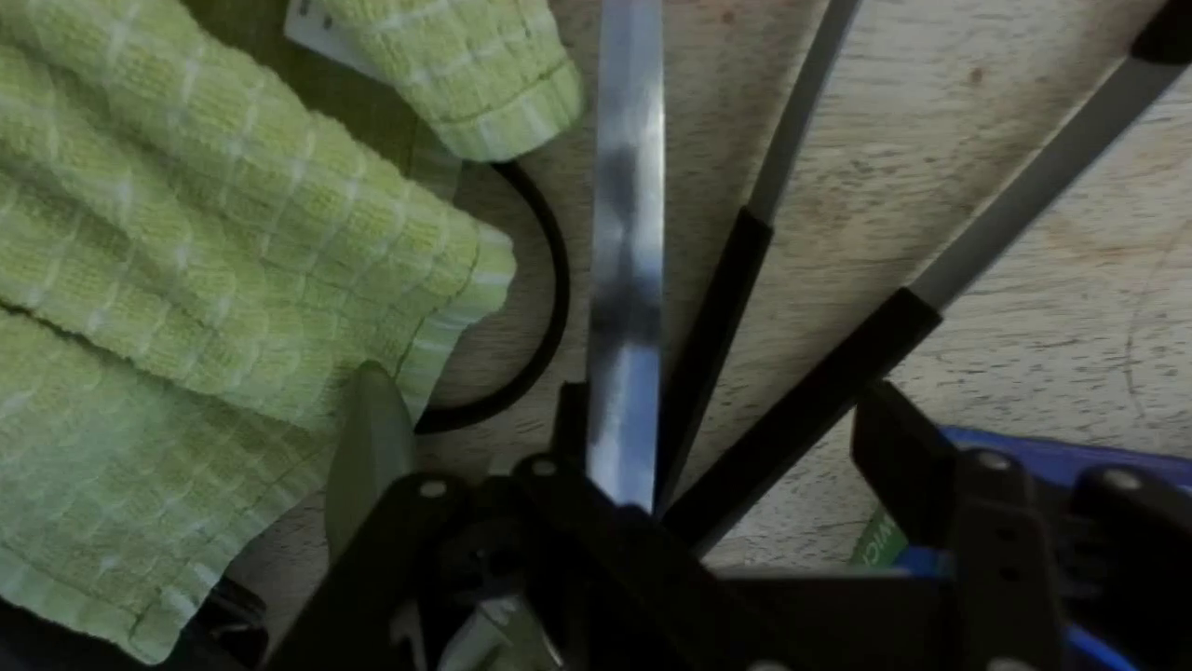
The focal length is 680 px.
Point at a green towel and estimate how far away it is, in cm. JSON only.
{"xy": [279, 242], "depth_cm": 14.1}
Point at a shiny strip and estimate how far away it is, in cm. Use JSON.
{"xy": [626, 233], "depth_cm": 14.9}
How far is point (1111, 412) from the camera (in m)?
0.222
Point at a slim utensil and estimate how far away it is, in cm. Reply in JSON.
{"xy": [748, 242], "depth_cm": 17.6}
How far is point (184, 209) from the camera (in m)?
0.129
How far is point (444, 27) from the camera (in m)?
0.125
